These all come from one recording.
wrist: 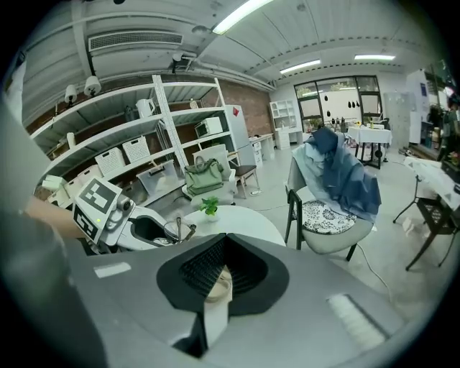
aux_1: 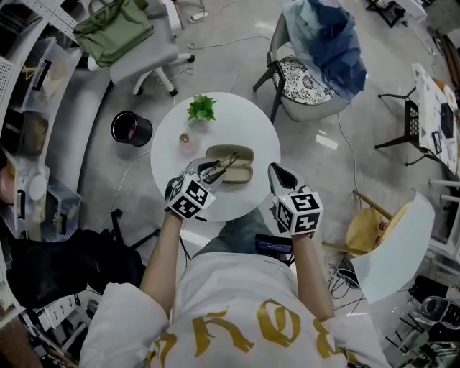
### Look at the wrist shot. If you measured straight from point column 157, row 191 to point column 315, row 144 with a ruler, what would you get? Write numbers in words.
one thousand four hundred ninety-seven millimetres

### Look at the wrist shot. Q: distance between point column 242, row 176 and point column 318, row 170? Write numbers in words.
one thousand thirty-four millimetres

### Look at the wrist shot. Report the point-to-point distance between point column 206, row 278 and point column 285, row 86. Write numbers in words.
five thousand four hundred millimetres

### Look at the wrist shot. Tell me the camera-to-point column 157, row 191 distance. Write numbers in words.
one thousand one hundred six millimetres

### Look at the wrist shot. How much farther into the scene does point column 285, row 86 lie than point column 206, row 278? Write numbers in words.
three thousand one hundred twenty-four millimetres

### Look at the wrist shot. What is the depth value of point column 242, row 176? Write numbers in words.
one thousand five hundred twenty-six millimetres

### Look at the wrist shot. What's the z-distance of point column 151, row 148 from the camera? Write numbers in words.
one thousand four hundred eighty-two millimetres

